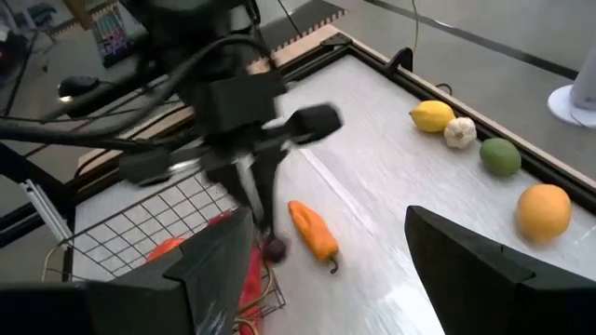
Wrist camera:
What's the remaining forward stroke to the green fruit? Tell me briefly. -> 32.0 centimeters forward.
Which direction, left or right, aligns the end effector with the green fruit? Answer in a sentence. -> For the green fruit, it's right.
